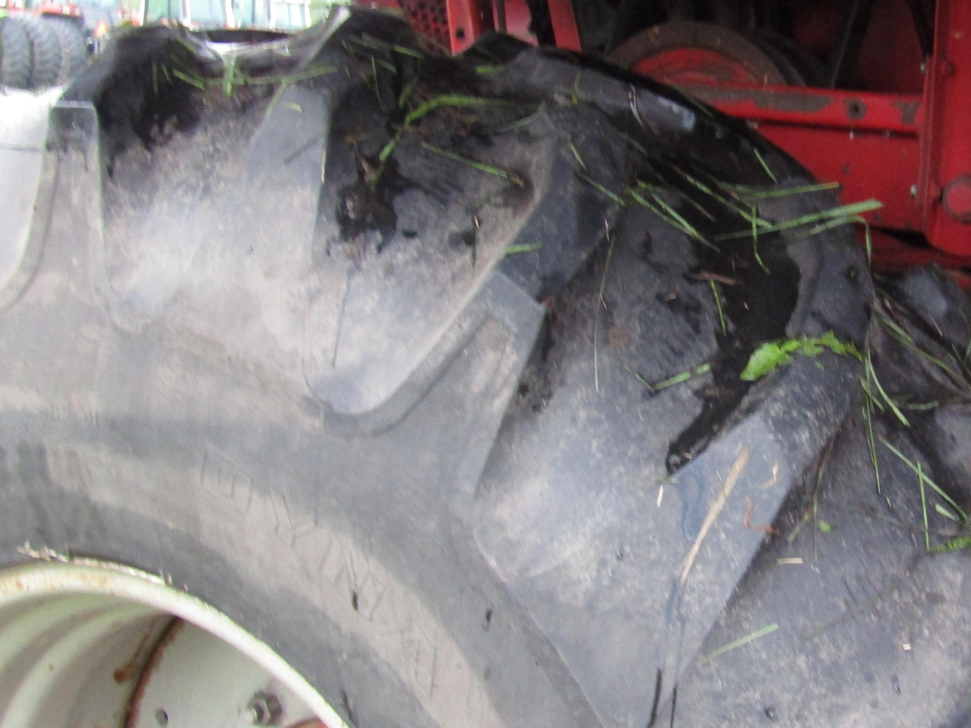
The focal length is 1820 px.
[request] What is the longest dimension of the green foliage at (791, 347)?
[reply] Roughly 10 centimeters at its longest.
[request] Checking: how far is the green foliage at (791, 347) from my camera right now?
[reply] Close to 162 centimeters.
